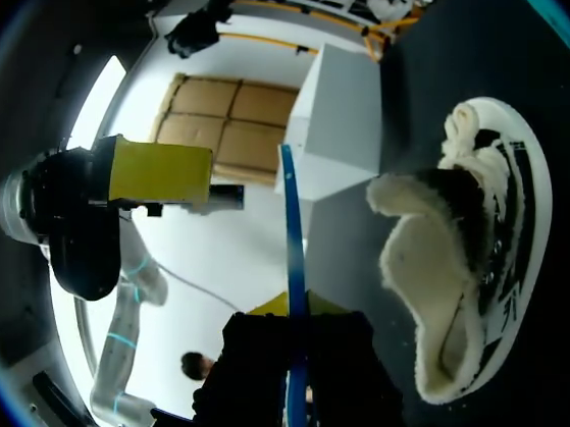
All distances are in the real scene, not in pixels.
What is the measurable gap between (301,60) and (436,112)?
188.2 cm

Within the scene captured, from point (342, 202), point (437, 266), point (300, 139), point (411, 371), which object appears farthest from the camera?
point (300, 139)

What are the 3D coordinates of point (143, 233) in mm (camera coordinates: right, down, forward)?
(-1076, 148, 1382)

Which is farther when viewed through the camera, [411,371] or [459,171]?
[411,371]

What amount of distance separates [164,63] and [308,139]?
2245 millimetres

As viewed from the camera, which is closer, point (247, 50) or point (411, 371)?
point (411, 371)

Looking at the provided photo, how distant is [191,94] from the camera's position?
4.641 ft

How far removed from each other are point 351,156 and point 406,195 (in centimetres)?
27.8

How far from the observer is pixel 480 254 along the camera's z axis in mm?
65

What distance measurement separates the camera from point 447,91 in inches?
7.40

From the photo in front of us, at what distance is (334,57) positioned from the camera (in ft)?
1.186

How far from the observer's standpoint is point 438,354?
0.418 ft

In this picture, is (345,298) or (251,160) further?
(251,160)

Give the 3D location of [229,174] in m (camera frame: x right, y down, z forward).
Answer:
(-0.372, -0.260, 1.413)

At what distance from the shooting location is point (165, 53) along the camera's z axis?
1.554 metres

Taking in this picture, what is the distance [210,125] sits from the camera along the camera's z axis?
140.8 cm

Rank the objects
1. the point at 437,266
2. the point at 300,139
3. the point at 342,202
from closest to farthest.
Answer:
the point at 437,266 → the point at 342,202 → the point at 300,139

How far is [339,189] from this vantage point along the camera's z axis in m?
0.500

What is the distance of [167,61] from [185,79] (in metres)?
0.571

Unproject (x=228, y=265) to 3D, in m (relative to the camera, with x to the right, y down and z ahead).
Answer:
(-0.396, 0.361, 1.455)

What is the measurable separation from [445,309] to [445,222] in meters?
0.122

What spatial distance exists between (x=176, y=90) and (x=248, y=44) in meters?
0.830

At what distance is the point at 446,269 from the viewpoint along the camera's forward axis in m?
0.131
